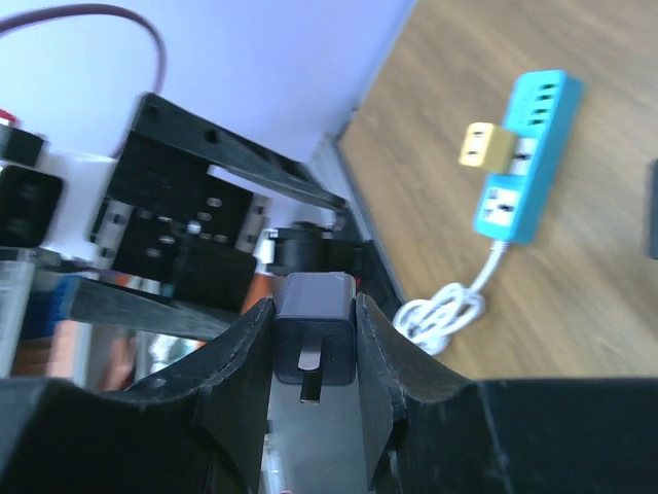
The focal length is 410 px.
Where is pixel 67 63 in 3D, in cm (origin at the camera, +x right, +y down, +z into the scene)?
(-38.7, -27.4, 58.9)

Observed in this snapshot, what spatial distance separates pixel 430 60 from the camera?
0.551 m

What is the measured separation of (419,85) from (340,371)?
0.521m

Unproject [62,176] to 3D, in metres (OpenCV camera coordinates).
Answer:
(-0.149, -0.041, 0.223)

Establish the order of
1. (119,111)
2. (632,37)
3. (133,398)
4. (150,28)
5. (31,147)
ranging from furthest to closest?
(119,111)
(150,28)
(632,37)
(31,147)
(133,398)

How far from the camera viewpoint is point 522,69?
1.371ft

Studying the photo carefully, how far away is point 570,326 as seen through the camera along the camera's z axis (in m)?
0.349

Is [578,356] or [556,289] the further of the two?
[556,289]

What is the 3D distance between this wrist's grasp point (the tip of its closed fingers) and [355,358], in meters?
0.026

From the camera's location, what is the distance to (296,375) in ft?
0.443

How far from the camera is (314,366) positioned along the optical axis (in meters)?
0.125

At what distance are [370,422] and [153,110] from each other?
192 millimetres

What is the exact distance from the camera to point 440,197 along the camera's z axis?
50.7cm

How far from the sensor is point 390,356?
88mm

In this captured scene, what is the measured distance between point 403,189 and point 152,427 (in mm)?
553

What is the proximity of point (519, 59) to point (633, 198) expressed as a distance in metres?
0.196

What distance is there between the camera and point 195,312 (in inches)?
8.51

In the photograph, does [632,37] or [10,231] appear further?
[632,37]

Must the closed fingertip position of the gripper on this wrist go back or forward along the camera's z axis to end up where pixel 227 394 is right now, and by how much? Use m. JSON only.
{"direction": "back", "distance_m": 0.067}

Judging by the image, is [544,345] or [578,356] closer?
[578,356]

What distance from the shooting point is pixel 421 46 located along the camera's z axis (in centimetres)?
57.0

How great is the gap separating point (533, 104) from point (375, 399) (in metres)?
0.371

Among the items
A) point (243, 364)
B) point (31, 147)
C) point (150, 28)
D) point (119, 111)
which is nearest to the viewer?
point (243, 364)

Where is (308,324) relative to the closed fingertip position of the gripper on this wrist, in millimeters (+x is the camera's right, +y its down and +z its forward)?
(-2, 5, -18)

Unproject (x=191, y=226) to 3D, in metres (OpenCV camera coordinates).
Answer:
(-0.086, -0.014, 0.250)

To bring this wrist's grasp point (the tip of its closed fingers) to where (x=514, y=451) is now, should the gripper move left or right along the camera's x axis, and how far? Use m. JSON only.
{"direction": "right", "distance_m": 0.019}

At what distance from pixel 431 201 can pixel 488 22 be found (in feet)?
0.708
